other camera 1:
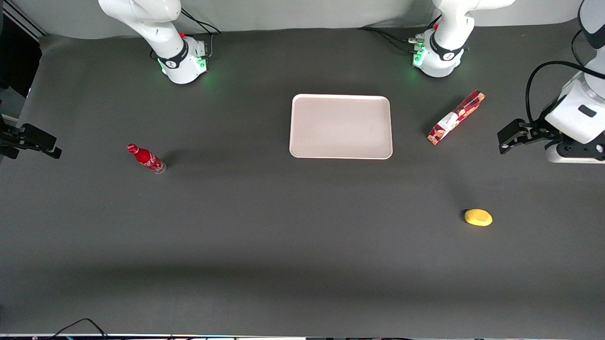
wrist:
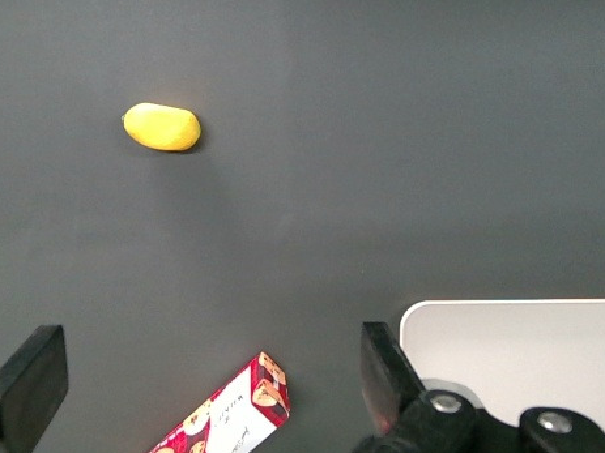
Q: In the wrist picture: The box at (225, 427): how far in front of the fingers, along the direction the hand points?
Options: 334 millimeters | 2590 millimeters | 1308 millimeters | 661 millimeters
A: 334 millimeters
